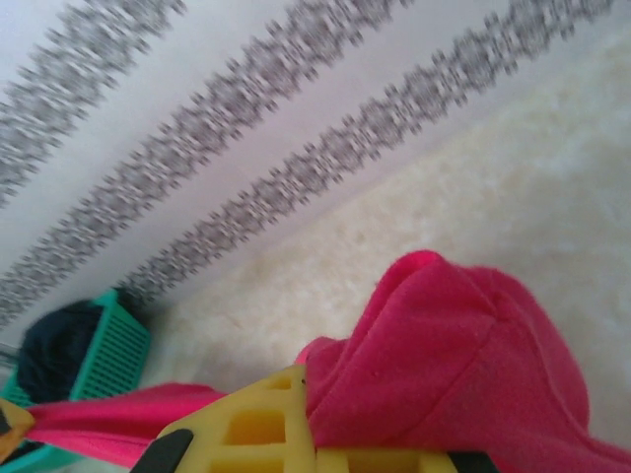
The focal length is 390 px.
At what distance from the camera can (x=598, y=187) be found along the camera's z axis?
1.090 feet

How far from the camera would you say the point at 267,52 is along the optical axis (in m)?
0.410

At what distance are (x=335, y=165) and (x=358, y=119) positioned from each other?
0.226 feet

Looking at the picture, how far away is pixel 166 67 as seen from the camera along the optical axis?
417 millimetres

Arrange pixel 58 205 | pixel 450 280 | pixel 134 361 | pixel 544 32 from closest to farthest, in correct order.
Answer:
pixel 450 280 < pixel 544 32 < pixel 58 205 < pixel 134 361

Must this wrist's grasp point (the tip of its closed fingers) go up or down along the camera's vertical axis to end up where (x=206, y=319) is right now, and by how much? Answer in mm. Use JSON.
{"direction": "down", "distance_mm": 91}

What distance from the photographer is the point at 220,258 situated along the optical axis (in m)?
0.631

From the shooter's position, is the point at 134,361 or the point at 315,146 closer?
the point at 315,146

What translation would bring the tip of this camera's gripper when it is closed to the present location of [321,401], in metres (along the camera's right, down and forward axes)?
(0.000, -0.006, -0.023)

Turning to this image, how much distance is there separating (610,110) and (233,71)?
0.381m

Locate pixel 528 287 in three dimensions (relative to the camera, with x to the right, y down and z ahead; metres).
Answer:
(0.179, 0.039, 0.324)

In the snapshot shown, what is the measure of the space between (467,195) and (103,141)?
438mm

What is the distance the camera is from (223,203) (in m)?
0.553

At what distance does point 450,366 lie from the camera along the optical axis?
0.063m

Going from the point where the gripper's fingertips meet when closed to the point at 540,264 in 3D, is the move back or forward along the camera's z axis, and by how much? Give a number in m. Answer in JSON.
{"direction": "forward", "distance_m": 0.234}

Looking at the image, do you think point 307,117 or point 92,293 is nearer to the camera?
point 307,117

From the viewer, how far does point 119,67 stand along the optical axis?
0.415 metres

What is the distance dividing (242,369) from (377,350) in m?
0.472

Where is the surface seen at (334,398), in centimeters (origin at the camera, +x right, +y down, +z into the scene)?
(0.3, 2.5, 6.2)

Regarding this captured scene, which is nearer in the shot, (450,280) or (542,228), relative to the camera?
(450,280)

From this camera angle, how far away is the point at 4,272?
637 mm

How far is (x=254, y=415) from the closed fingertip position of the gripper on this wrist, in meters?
0.026

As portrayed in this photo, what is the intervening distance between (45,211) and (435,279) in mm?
634

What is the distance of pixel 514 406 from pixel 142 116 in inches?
19.30

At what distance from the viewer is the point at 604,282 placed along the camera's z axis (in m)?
0.290

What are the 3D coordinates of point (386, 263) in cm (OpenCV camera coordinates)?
(8.1, 2.6, 43.9)

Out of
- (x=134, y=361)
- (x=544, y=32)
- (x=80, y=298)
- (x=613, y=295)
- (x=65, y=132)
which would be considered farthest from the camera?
(x=80, y=298)
